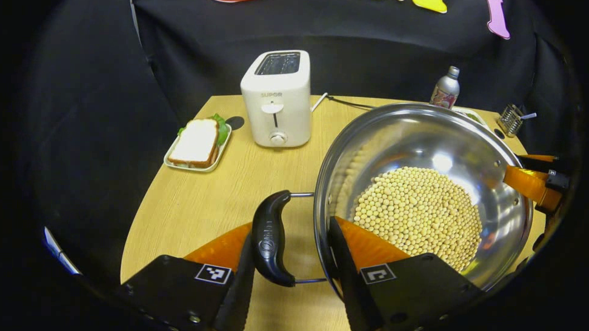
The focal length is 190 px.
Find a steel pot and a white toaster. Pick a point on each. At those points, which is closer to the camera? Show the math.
Steel pot: pixel (431, 142), depth ≈ 20.2 cm
White toaster: pixel (277, 100), depth ≈ 30.1 cm
Comparison: 20.2 < 30.1
Closer to the camera: steel pot
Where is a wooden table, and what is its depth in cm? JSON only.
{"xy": [188, 208], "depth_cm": 28.0}
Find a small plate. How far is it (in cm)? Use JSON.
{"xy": [212, 165], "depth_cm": 33.1}
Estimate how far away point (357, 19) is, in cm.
45.8
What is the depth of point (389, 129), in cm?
19.2
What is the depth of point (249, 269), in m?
0.084
